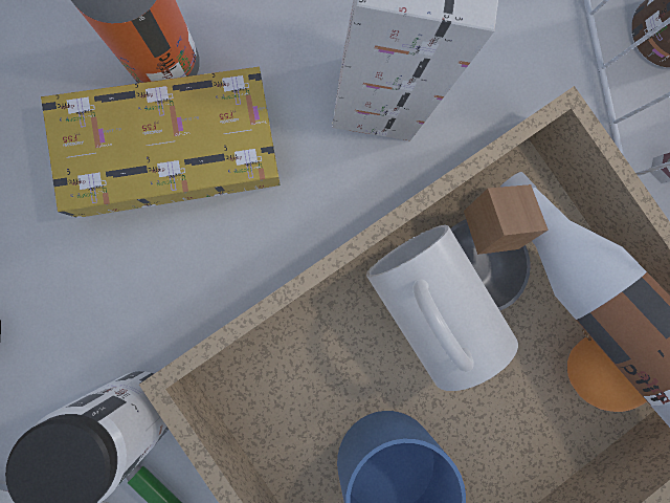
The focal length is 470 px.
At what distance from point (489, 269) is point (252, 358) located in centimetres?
22.6

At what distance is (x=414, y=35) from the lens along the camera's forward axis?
26.2 centimetres

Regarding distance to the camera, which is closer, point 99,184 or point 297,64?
point 99,184

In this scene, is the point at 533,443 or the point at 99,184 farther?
the point at 533,443

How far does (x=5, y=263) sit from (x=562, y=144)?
1.604ft

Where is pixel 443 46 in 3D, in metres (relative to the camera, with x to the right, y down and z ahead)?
(0.062, -0.117, 0.270)

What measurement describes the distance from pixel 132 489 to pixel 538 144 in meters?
0.47

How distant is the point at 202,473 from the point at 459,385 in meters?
0.19

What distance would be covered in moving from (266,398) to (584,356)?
26.9 cm

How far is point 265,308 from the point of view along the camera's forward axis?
0.34 m

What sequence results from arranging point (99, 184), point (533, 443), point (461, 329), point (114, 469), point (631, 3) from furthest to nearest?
1. point (631, 3)
2. point (533, 443)
3. point (99, 184)
4. point (461, 329)
5. point (114, 469)

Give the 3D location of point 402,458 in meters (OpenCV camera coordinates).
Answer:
(0.059, 0.180, 0.411)

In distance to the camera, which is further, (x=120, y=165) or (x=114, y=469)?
(x=120, y=165)

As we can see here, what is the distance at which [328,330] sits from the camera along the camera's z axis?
0.42 m

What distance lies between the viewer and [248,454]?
0.41m

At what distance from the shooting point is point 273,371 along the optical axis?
1.351ft

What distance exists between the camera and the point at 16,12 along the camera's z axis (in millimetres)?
420

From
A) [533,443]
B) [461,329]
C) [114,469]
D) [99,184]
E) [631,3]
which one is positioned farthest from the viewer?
[631,3]

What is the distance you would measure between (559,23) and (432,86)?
0.23m

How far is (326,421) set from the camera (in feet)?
1.35

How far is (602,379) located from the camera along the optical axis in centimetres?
37.4

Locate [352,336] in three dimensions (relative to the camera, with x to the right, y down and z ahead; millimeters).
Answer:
(15, 76, 419)

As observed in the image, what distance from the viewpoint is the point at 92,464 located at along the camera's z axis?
0.26 metres
